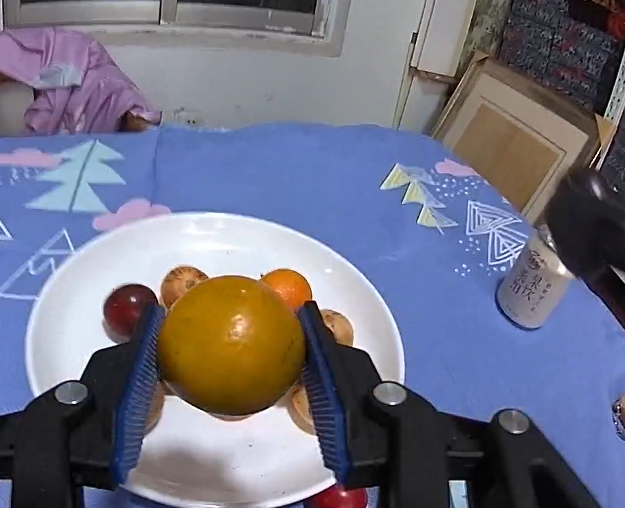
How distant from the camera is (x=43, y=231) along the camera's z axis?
1.111 feet

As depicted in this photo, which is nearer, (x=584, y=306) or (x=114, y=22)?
(x=584, y=306)

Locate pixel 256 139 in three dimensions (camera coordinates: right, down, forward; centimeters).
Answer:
(-7.3, -15.6, 55.9)

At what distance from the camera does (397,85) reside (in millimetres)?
1504

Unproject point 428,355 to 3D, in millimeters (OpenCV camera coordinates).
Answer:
(101, 86, 346)

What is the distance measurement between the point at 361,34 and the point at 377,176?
3.315 ft

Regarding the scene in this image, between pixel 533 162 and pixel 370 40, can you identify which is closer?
pixel 533 162

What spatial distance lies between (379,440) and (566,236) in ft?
0.301

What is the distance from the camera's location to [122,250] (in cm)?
31.8

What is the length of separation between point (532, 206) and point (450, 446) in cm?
130.1

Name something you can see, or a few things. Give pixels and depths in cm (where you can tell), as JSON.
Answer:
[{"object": "blue tabletop", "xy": [270, 183], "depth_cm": 48.9}, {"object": "small tangerine", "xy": [288, 288]}, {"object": "pink garment", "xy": [77, 76], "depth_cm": 81.6}, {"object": "white plate", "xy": [98, 307]}, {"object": "drink can", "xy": [530, 286], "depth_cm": 37.2}]

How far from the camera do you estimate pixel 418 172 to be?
0.574 meters

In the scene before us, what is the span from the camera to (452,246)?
478 millimetres

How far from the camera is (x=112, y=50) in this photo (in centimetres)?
107.9

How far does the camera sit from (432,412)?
7.9 cm

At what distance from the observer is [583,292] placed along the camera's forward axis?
468mm

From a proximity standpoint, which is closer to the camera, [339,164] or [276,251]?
[276,251]

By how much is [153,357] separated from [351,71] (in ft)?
4.836
